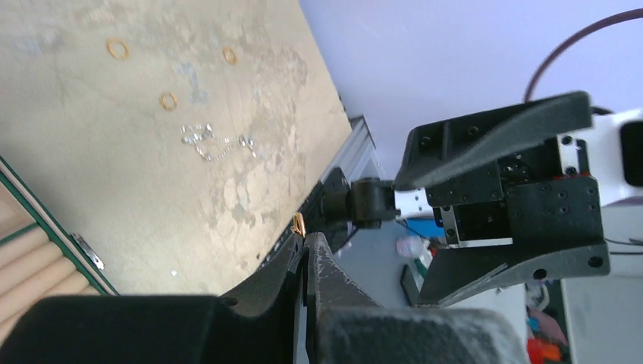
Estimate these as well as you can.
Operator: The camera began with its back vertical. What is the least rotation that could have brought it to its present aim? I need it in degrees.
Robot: 34 degrees.
